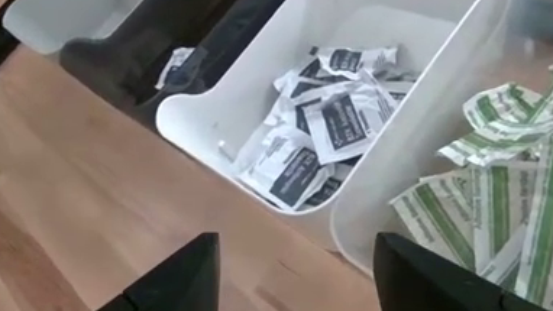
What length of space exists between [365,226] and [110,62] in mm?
279

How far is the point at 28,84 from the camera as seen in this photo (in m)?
0.528

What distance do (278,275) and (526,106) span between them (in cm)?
16.8

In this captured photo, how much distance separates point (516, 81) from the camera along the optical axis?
277mm

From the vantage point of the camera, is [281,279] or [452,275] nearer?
[452,275]

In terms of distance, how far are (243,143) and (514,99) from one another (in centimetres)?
17.6

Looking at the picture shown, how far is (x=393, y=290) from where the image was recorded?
3.67 inches

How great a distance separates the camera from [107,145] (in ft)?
1.369

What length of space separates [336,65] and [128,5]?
306 mm

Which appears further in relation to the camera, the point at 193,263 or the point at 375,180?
the point at 375,180

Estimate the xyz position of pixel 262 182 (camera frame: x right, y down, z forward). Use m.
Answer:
(-0.009, 0.017, 0.292)

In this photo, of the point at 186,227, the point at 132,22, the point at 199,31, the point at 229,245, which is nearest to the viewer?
the point at 229,245

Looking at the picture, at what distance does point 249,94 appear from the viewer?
33.4cm

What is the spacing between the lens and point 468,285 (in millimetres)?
76

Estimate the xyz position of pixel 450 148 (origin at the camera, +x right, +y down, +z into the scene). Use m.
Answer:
(0.087, -0.004, 0.237)

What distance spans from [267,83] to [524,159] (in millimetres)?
181

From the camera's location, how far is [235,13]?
0.308 metres

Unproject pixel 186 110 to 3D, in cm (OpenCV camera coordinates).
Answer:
(-5.8, -2.8, 29.7)

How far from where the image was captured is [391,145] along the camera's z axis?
0.223 m

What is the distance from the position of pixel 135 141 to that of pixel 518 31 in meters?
0.300

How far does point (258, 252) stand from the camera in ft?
0.993

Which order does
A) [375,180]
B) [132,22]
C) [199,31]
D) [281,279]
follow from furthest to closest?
[199,31] > [132,22] > [281,279] > [375,180]

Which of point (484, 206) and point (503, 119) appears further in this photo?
point (503, 119)
